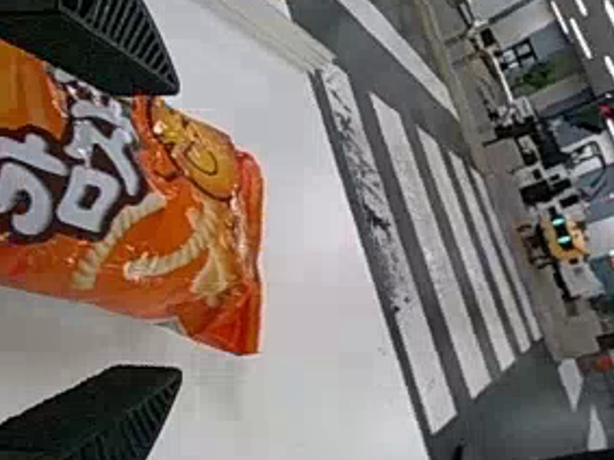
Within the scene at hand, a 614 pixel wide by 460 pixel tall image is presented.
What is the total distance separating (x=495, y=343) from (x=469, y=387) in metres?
0.989

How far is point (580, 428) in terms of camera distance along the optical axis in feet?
17.758

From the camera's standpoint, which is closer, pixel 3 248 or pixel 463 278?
pixel 3 248

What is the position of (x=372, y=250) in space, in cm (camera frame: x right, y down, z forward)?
(34.6, 10.8, 245.7)

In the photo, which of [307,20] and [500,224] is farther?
[500,224]

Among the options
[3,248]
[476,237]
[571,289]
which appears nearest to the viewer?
[3,248]

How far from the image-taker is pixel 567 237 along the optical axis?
603.8 centimetres

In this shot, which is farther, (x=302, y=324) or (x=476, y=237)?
(x=476, y=237)

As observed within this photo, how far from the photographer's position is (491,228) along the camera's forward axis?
529.7 cm

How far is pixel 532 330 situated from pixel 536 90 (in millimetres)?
9782

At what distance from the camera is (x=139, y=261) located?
25.3 cm

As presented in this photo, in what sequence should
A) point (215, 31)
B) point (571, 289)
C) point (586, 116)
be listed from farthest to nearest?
point (571, 289) → point (586, 116) → point (215, 31)

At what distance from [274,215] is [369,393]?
0.705ft

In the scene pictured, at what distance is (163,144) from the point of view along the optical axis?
274 millimetres

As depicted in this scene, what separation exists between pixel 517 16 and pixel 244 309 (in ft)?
47.573

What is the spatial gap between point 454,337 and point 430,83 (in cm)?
361.6

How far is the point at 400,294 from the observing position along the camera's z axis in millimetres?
2549

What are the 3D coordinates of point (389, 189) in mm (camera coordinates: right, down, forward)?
(536, -259, 3000)

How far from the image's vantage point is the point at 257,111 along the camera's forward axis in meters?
0.534

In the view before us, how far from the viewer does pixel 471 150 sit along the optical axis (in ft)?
20.051

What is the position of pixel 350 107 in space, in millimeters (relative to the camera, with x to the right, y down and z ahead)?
(281, -780, 2979)

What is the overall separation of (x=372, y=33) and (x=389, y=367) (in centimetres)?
408.7

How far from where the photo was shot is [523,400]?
3.805 metres
